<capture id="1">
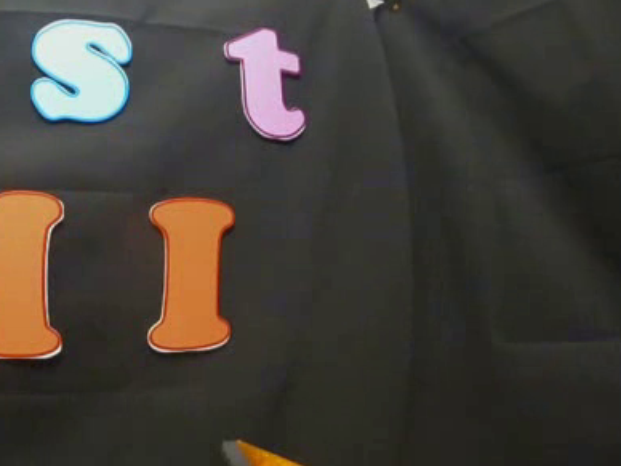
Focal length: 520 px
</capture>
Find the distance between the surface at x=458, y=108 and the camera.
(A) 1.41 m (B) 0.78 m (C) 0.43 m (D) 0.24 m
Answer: (A) 1.41 m
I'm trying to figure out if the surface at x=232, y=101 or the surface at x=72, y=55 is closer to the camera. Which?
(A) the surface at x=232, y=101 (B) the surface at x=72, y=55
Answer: (B) the surface at x=72, y=55
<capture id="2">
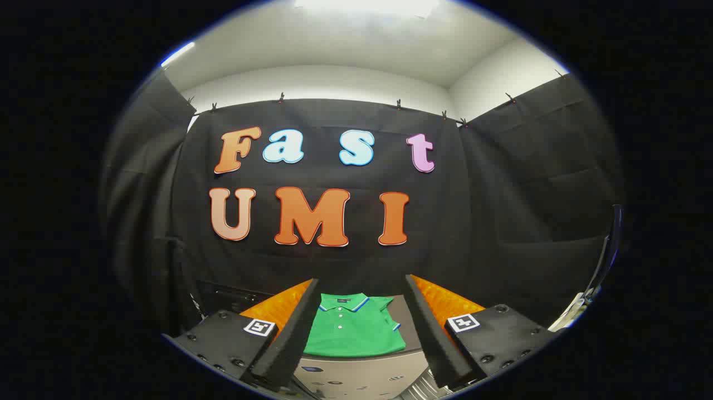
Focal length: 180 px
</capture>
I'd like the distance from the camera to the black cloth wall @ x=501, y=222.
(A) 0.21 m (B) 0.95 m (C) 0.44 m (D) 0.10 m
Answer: (B) 0.95 m
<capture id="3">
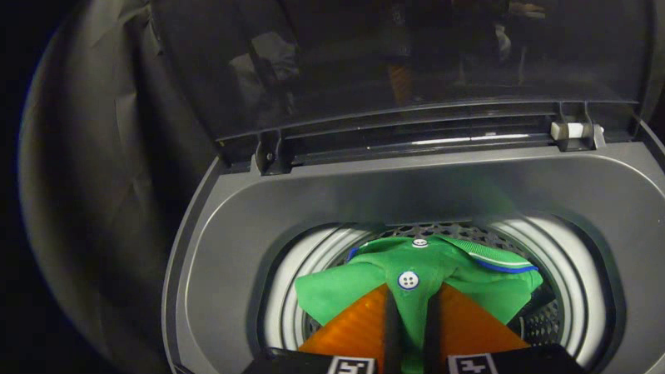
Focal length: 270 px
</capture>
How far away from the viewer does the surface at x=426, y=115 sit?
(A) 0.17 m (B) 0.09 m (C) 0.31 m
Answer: (A) 0.17 m
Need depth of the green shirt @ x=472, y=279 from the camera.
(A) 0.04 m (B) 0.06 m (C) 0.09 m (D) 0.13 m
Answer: (D) 0.13 m
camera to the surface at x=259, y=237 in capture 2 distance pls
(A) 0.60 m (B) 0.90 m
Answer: (B) 0.90 m
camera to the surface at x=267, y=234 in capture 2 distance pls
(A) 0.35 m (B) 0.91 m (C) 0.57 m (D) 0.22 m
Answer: (B) 0.91 m
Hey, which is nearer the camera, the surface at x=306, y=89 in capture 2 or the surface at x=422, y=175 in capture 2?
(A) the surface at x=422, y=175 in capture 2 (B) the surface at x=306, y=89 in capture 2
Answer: (A) the surface at x=422, y=175 in capture 2
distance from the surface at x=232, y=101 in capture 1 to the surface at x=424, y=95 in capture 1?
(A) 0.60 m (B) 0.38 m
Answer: (A) 0.60 m
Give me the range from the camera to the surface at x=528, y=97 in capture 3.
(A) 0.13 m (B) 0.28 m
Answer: (A) 0.13 m
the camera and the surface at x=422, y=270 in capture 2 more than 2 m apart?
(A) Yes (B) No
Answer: (B) No
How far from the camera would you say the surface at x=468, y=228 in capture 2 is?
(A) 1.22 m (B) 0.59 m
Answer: (A) 1.22 m
